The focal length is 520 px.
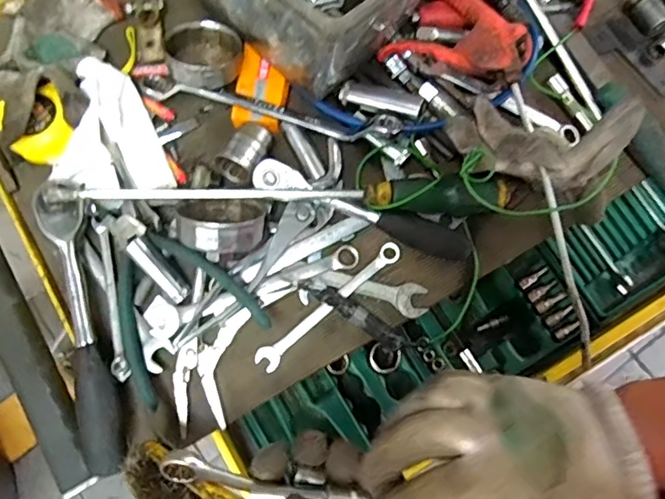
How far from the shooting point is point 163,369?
0.44 meters

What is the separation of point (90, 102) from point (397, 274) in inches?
12.31

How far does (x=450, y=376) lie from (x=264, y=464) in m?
0.14

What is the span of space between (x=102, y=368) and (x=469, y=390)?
29.1 cm

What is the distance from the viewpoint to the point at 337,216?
464 mm

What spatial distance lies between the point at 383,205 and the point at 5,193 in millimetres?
345

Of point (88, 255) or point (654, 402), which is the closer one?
point (654, 402)

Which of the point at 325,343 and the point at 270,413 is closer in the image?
the point at 325,343

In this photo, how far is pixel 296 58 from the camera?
44.6cm

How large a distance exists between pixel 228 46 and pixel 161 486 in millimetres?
377

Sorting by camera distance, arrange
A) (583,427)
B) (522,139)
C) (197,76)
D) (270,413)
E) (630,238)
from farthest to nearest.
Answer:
(630,238), (270,413), (197,76), (522,139), (583,427)

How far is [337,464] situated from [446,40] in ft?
1.24

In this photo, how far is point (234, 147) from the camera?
1.456 ft

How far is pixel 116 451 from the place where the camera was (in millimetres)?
405

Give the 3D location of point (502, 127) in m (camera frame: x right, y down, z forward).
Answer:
(0.140, -0.101, 0.433)

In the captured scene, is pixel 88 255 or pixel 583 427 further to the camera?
pixel 88 255

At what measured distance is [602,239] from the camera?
580 millimetres

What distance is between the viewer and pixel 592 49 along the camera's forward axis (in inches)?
19.56

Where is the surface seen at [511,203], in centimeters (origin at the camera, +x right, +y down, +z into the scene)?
(15.8, -4.1, 46.4)

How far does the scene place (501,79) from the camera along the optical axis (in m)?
0.45

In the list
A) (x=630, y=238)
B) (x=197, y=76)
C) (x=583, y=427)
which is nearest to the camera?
(x=583, y=427)

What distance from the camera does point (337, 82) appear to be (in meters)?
0.48

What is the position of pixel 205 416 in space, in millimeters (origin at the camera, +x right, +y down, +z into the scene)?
(-108, 142, 438)
